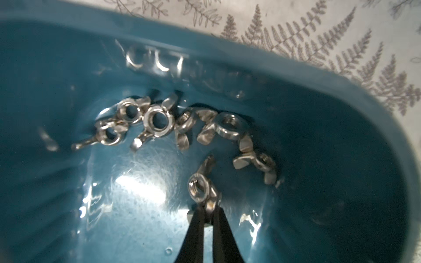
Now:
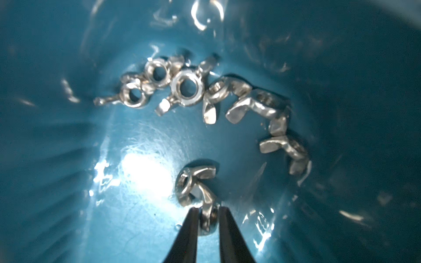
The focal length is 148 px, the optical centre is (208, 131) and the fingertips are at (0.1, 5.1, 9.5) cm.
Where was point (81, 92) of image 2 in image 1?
[59, 140]
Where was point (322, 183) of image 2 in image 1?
[294, 186]
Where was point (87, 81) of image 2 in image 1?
[63, 130]
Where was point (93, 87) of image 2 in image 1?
[69, 134]
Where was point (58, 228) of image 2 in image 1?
out of view
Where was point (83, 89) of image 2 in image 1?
[60, 138]
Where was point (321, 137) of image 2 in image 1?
[285, 148]
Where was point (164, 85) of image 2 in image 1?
[137, 121]
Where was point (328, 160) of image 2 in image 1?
[294, 169]
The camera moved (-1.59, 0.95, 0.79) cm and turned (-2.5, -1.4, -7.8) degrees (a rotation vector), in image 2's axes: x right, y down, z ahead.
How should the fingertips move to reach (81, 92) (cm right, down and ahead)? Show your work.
Same point in image 1: (59, 140)
Lens distortion: small, but non-square pixels can throw off triangulation
Estimated depth ≈ 7.9 cm
Right of the camera = (x - centre x) · depth / focal length = (81 - 208) · 7.9 / 148 = -6.8 cm
Down from the camera = (y - centre y) · depth / focal length = (92 - 131) · 7.9 / 148 = -2.1 cm
From the fingertips = (right, down, depth) - fingertips = (-6.8, -2.1, 7.9) - (0.1, 5.1, 9.5) = (-6.9, -7.2, -1.6) cm
Is that point where the fingertips would close? no
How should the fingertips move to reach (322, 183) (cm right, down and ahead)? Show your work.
Same point in image 1: (294, 186)
Lens distortion: small
With the camera's turn undone = (294, 186) rotated by (2.5, 1.4, 7.8) degrees = (290, 191)
Shift in x = 290 - 322 = -32 px
Pixels from centre = 290 - 208 = 82 px
Depth = (focal length · move right - pixels from centre · move ahead) / shift = (148 · (-1.59) - 82 · 0.79) / (-32) = (-235.32 - 64.78) / (-32) = -300.1 / (-32) = 9.4 cm
Right of the camera ≈ 7.3 cm
Down from the camera ≈ 3.1 cm
From the fingertips = (right, down, depth) - fingertips = (7.3, 3.1, 9.4) - (0.1, 5.1, 9.5) = (7.2, -2.0, -0.1) cm
Is that point where the fingertips would close? no
